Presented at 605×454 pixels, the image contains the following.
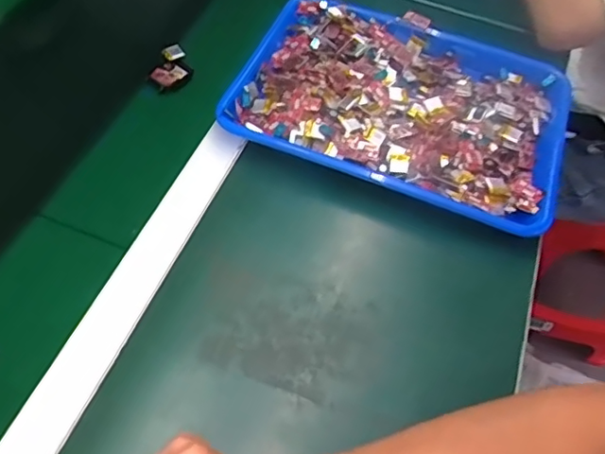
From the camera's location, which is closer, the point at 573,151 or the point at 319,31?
the point at 319,31

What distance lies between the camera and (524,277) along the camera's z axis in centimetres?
54.1

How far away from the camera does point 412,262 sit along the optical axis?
0.516m

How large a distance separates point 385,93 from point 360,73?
35 millimetres

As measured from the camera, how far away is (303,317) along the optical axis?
18.64 inches

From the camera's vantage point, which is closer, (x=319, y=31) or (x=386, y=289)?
(x=386, y=289)

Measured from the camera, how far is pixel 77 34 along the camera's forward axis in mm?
1233

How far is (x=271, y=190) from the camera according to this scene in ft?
1.814

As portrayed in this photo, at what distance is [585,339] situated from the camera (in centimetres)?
119.7

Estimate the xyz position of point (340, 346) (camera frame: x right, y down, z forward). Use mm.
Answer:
(30, 95, 463)

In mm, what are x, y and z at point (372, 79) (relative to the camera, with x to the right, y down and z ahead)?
(74, -156, 609)

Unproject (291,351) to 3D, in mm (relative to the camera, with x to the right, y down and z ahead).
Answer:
(-9, 98, 457)

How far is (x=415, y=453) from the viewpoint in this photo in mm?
380

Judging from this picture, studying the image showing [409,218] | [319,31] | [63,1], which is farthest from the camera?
[63,1]

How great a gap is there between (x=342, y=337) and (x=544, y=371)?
26.08 inches

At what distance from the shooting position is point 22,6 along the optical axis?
1.204 metres

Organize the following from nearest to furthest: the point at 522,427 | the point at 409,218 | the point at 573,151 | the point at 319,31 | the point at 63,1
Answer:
the point at 522,427, the point at 409,218, the point at 319,31, the point at 573,151, the point at 63,1

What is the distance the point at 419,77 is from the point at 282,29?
16.8 cm

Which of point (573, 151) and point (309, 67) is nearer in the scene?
point (309, 67)

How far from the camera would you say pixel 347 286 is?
0.490 m

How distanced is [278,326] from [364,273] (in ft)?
0.288

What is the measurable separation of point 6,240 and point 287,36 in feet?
3.278
